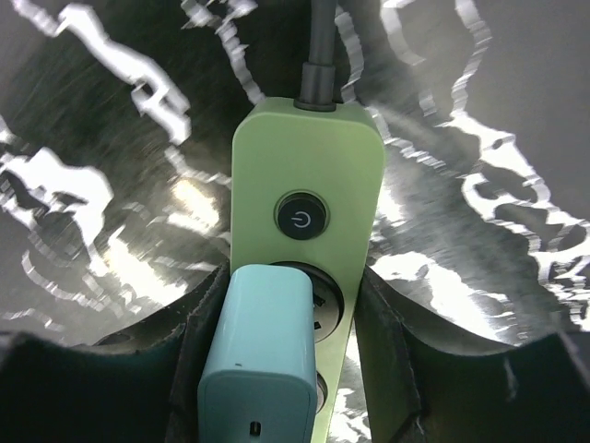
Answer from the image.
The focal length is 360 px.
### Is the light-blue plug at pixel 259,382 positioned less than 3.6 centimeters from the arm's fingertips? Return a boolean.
false

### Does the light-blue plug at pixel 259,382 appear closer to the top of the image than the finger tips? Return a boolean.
False.

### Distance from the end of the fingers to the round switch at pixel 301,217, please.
About 43 millimeters.

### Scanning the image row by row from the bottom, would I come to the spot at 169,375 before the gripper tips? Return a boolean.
True.

